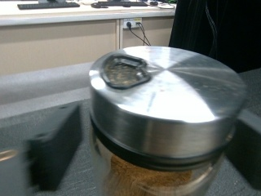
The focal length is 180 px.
Point (x=132, y=20) closer than point (x=242, y=20)? Write 1 for yes and 0 for no.
0
which one is more distant point (x=49, y=38) or point (x=232, y=58)
point (x=49, y=38)
Let me know the depth of point (x=30, y=29).
1.25 m
